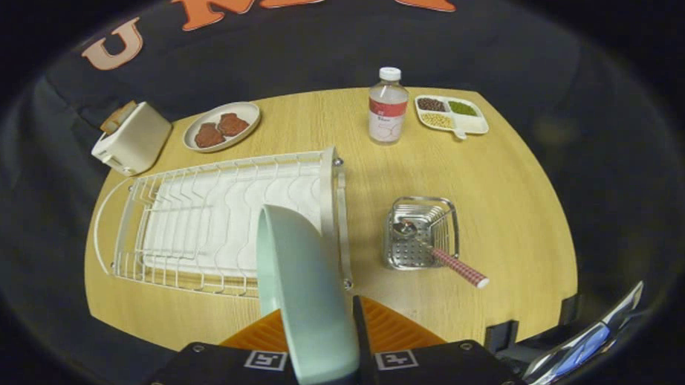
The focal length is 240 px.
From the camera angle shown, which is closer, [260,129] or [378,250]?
[378,250]

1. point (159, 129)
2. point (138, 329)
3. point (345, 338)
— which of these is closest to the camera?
point (345, 338)

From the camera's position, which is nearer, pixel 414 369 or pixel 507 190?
pixel 414 369

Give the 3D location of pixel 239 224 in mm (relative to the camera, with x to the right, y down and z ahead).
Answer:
(-176, 61, 388)

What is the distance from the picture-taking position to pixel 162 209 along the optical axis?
41.4 centimetres

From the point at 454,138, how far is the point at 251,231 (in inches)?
17.33

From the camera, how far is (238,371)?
55mm

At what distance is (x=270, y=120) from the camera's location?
52.3 centimetres

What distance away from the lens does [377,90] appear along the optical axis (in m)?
0.34

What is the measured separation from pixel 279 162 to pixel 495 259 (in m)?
0.43

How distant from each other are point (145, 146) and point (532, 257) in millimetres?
884

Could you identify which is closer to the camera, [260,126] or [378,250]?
[378,250]

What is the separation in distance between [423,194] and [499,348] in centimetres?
33.1

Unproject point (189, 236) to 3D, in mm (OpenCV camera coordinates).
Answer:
(-286, 88, 383)

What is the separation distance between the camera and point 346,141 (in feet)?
1.55

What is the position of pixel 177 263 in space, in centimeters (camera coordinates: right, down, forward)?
(-30.3, 14.2, 35.5)

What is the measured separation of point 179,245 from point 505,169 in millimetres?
664

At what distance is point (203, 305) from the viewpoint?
0.32 m

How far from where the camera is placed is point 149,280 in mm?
343

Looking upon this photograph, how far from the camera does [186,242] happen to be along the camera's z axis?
37.7 cm

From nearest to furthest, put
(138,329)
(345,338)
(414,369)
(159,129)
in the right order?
(414,369) → (345,338) → (138,329) → (159,129)

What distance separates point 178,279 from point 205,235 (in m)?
0.11

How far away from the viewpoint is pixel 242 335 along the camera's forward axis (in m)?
0.09
